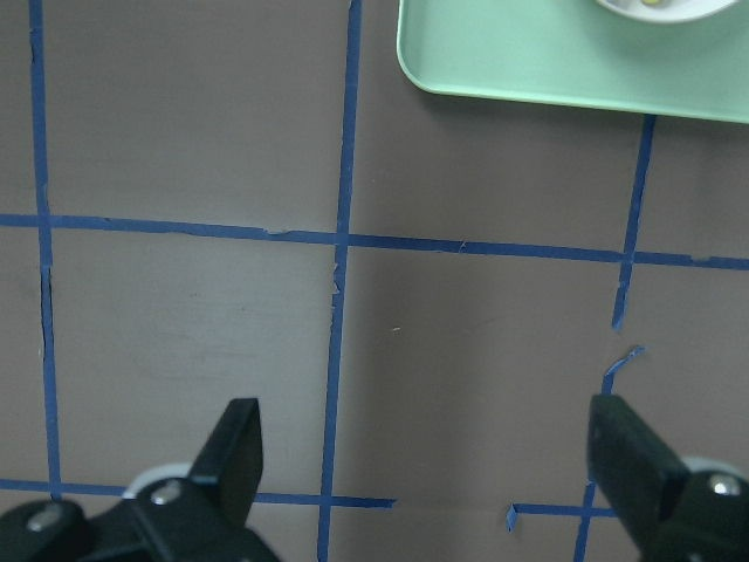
In this wrist-cam shot, is the rectangular mint-green tray at (547, 52) on the left or the right side of the fingers?
Right, that's it.
Is the rectangular mint-green tray at (547, 52) still farther away than 23 cm along the line the tool tip is pointing?
Yes.
